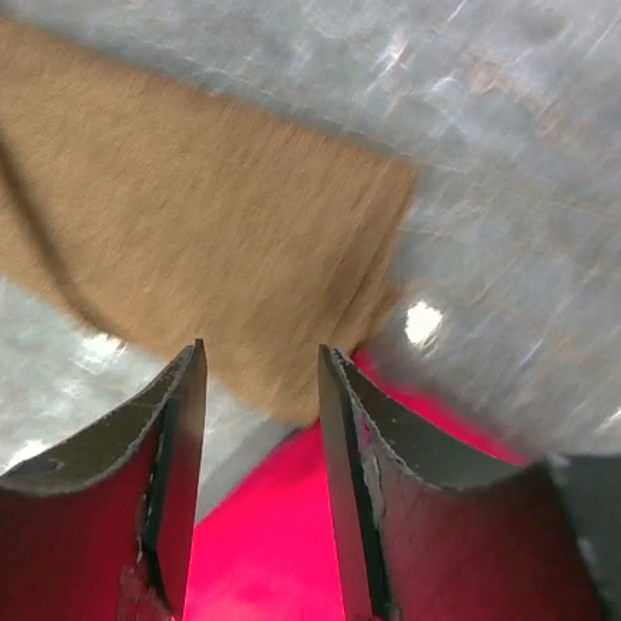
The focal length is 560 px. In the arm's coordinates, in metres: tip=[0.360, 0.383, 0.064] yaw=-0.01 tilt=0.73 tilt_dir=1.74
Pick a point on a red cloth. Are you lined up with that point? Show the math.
Red cloth: pixel (263, 564)
Where the gripper would land if it went straight down: (274, 337)
Offset right in the image ≈ -0.003 m
Offset up in the image ≈ -0.074 m
Image right, in the arm's axes = (cos(yaw), sin(yaw)) = (cos(-0.01), sin(-0.01)) = (1.000, -0.010)
Image up, in the arm's axes = (-sin(yaw), cos(yaw)) = (0.010, 1.000)
Move = offset right × image right + offset up × image up = -0.003 × (1.000, -0.010) + (-0.074) × (0.010, 1.000) = (-0.004, -0.074) m
Goal = tip + move = (0.360, 0.383) + (-0.004, -0.074) = (0.356, 0.309) m
Length of the move = √((-0.004)² + (-0.074)²) = 0.074 m
Lined up (within 0.02 m)? 0.074 ≥ 0.02, so no
